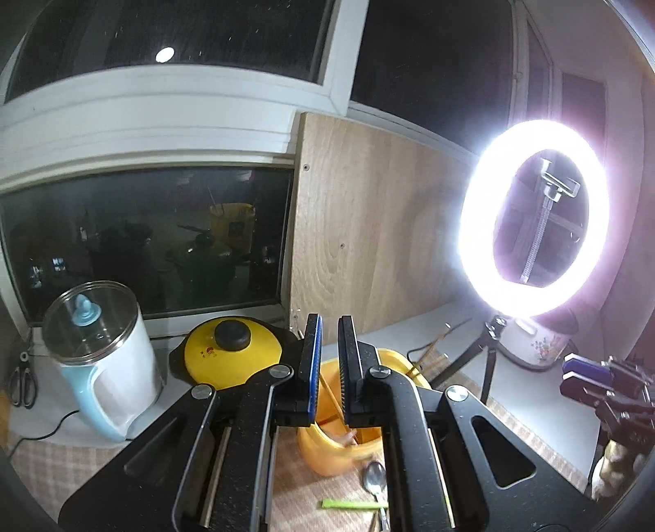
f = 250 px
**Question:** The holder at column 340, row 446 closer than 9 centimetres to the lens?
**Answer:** Nope

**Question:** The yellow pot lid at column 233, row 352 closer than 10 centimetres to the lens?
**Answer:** Nope

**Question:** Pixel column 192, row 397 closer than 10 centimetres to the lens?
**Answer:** Yep

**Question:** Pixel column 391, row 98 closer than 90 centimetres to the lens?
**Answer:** Yep

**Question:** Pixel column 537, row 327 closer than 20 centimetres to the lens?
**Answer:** Nope

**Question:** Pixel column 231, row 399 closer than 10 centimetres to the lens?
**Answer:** Yep

